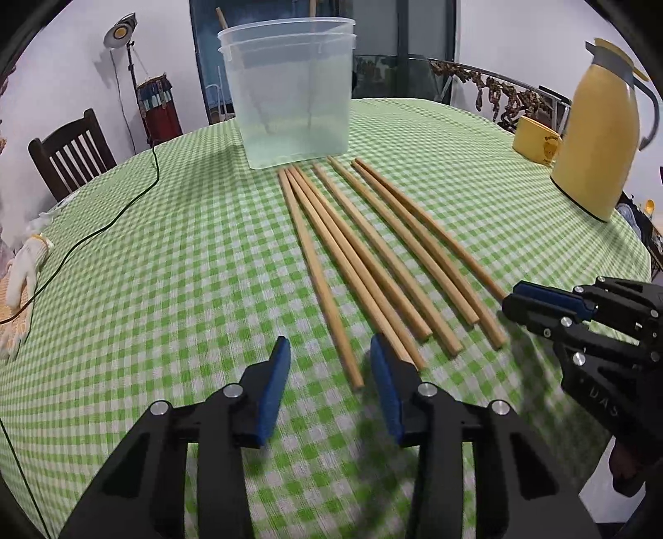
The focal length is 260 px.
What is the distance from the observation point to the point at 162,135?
1.132m

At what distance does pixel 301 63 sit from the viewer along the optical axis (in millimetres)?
190

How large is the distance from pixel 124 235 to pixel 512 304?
0.347 m

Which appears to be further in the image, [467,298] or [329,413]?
[467,298]

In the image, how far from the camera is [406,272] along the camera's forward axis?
156 mm

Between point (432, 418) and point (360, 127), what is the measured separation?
428mm

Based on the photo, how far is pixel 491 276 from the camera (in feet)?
0.509

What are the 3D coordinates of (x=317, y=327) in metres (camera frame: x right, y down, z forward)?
(-0.006, 0.026, 0.137)

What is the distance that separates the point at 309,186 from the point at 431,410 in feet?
0.714

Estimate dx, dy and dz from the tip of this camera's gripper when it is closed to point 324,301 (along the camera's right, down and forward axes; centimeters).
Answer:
(-0.2, -2.2, 1.6)

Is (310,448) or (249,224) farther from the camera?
(249,224)

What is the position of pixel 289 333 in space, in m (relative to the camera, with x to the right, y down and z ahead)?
(-0.021, 0.029, 0.136)

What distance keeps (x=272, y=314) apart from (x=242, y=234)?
0.271ft

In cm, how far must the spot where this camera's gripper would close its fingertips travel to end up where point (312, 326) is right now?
1.4

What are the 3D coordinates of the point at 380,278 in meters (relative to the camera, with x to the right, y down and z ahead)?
(0.032, -0.001, 0.155)

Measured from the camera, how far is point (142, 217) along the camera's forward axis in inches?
9.08

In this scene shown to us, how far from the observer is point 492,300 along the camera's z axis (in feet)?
0.467

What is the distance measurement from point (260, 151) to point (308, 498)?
31.1cm

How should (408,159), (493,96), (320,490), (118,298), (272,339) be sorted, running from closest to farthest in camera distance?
1. (320,490)
2. (272,339)
3. (118,298)
4. (408,159)
5. (493,96)

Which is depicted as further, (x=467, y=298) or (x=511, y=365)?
(x=467, y=298)

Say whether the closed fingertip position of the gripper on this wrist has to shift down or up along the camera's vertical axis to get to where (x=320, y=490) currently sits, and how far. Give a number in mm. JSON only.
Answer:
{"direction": "down", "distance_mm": 56}

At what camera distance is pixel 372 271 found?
0.161 m

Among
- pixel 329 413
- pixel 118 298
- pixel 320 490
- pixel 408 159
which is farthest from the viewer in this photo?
pixel 408 159

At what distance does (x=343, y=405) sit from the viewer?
4.29 inches

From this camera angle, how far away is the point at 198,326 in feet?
0.455

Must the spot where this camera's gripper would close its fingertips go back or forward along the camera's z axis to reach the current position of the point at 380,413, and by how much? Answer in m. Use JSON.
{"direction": "back", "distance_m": 0.026}

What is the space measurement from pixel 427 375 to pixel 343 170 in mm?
215
